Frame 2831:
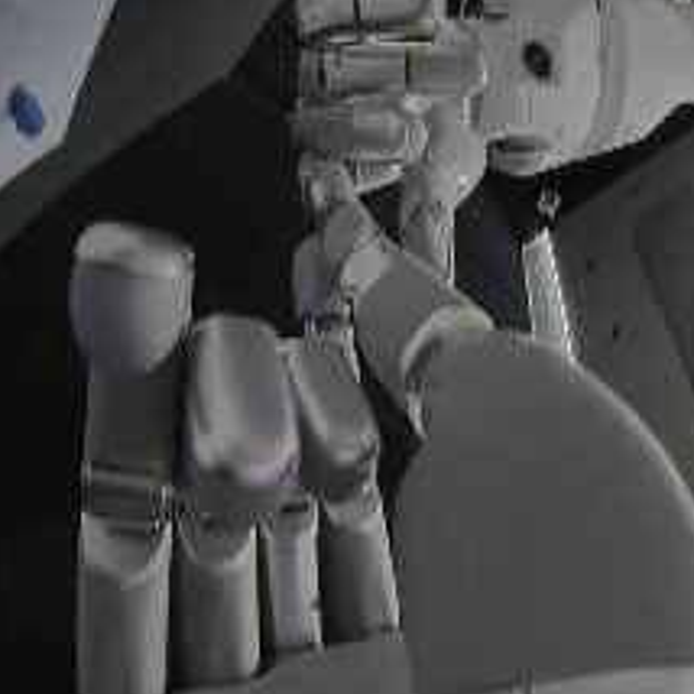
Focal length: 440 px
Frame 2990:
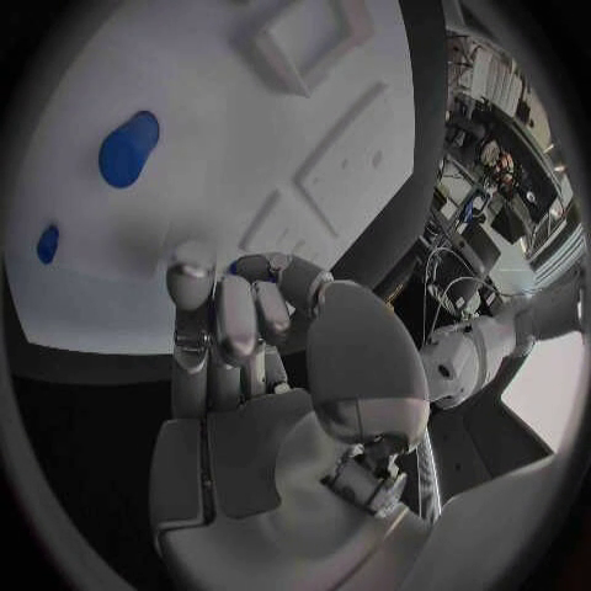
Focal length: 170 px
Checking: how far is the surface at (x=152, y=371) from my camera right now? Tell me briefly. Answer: 0.6 feet from the camera.
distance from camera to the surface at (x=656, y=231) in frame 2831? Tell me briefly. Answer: Close to 5.7 feet.
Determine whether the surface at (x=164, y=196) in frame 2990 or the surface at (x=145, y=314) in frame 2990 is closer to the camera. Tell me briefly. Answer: The surface at (x=164, y=196) in frame 2990 is closer to the camera.
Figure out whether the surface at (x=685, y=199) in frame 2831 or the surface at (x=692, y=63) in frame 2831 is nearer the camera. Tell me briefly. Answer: It looks like the surface at (x=692, y=63) in frame 2831 is nearer.
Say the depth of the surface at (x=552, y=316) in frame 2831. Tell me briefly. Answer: It's roughly 6.8 feet from the lens.
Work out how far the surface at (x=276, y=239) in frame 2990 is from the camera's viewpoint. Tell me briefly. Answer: Roughly 0.5 feet from the viewpoint.
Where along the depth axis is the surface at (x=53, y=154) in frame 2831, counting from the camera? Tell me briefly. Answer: Somewhere near 1.1 feet.
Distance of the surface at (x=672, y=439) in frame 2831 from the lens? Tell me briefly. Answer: Its depth is about 4.2 feet.
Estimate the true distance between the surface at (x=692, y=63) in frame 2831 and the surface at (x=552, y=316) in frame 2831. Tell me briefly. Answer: Straight line: 6.4 feet.
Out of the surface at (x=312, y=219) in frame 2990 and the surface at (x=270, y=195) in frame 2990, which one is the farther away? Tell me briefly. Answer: The surface at (x=312, y=219) in frame 2990 is further.
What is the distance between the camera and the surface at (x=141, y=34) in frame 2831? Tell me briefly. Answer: Approximately 1.1 feet.
